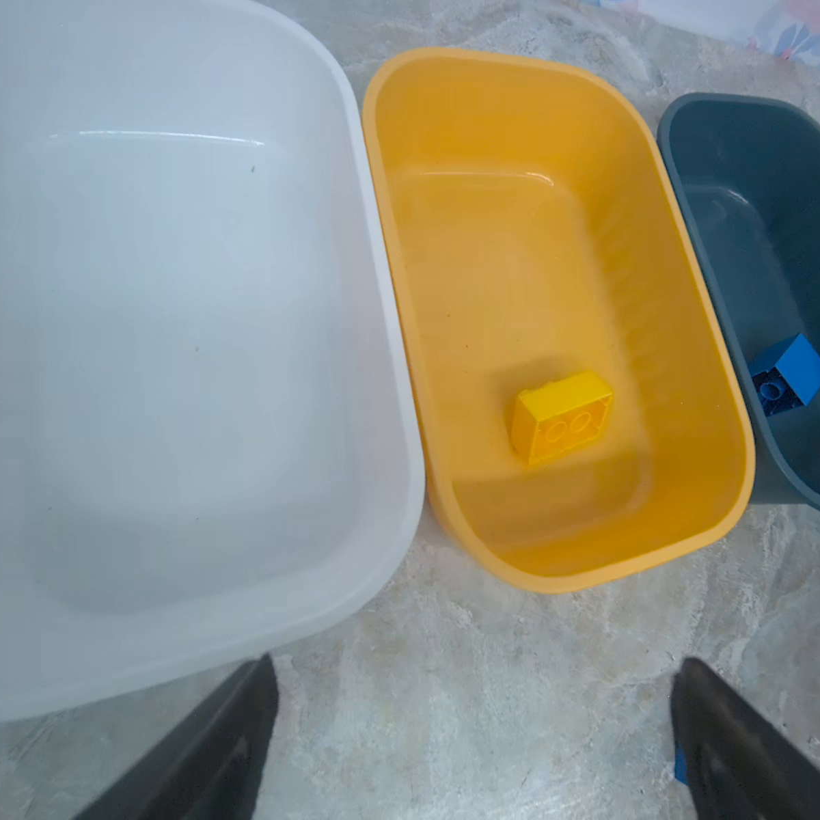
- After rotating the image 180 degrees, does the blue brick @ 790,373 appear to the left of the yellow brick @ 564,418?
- yes
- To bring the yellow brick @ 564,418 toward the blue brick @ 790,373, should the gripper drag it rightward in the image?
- yes
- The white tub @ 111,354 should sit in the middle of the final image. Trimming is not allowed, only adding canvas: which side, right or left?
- left
